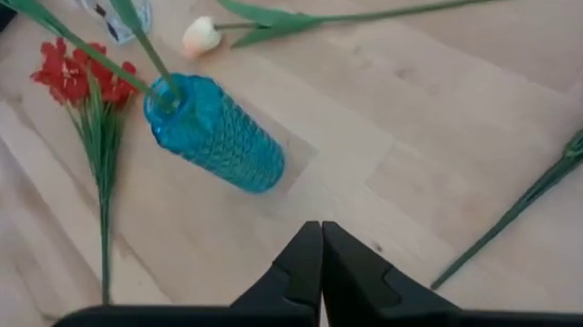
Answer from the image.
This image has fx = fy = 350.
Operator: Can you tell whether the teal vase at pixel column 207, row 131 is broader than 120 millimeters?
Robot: no
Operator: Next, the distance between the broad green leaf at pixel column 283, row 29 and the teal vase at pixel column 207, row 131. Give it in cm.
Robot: approximately 19.0 centimeters
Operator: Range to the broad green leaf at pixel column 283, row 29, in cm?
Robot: approximately 35.1 centimeters
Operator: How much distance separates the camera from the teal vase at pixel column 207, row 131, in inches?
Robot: approximately 8.3 inches
